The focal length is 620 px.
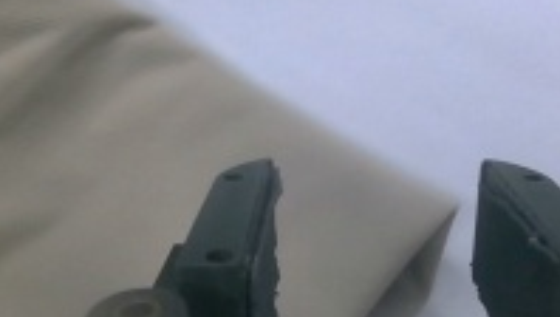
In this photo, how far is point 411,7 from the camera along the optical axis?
188mm

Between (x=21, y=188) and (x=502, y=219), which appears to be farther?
(x=21, y=188)

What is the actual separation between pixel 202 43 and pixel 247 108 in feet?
0.111

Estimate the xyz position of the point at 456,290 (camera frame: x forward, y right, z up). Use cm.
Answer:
(13.9, 4.1, -3.0)

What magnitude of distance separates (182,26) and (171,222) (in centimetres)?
7.4

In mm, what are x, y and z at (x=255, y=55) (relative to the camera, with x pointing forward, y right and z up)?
(188, -7, 31)

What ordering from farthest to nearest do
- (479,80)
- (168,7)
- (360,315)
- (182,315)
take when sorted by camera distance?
(168,7) > (479,80) > (360,315) > (182,315)

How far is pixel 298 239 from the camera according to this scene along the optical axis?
0.480 feet

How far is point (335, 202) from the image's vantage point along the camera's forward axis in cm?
15.3

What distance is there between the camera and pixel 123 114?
17.6 centimetres

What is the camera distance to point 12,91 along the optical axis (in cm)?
18.3

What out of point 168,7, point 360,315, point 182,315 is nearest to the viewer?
point 182,315

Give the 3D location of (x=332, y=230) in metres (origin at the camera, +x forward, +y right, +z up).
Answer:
(0.146, 0.013, -0.017)

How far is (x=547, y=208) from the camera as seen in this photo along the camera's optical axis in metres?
0.081

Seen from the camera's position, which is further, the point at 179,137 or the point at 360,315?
the point at 179,137

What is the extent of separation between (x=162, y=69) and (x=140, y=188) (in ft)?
0.129

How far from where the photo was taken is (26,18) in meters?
0.206

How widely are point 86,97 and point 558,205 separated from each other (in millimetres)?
138

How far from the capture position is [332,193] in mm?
155

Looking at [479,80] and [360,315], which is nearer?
[360,315]

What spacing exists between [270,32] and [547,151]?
3.51 inches

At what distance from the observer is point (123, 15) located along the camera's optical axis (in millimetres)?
199
